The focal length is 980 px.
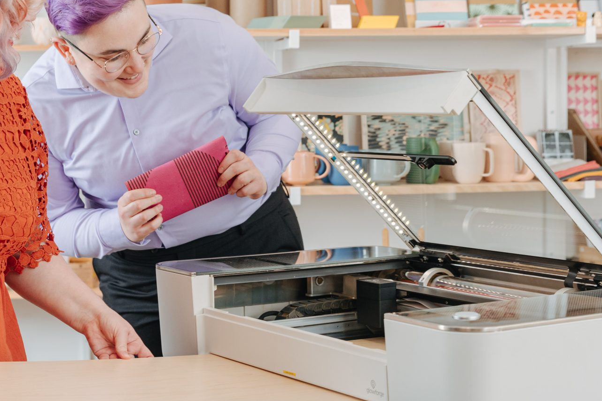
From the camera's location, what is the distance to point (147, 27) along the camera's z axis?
173cm

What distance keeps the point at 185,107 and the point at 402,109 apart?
2.78 feet

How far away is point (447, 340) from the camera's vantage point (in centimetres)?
102

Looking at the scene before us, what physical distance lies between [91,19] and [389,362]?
0.84m

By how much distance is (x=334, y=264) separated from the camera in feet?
5.03

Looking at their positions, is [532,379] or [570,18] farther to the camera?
[570,18]

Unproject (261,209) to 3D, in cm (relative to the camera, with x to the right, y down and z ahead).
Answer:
(-8, 2, 208)

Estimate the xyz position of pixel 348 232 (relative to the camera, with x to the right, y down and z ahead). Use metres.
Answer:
(0.17, 0.12, 3.58)

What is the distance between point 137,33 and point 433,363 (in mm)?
900

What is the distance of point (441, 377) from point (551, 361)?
0.12 meters

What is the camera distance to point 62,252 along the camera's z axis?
1.89 metres

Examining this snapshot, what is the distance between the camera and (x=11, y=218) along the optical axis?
4.68 feet

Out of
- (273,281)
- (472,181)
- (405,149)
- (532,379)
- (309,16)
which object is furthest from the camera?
(309,16)

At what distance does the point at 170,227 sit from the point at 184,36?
379mm

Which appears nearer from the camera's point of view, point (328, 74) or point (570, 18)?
point (328, 74)

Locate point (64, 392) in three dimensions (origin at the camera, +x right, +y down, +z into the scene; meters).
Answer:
(-0.29, 0.24, 1.20)

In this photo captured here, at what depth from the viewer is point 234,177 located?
1.82 m

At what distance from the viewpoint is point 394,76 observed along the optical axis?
3.95 feet

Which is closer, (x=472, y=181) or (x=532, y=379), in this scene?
(x=532, y=379)

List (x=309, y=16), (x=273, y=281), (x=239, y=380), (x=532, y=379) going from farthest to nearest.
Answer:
(x=309, y=16)
(x=273, y=281)
(x=239, y=380)
(x=532, y=379)

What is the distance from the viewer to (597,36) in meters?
3.39

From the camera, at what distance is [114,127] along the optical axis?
6.27ft

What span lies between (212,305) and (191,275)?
57mm
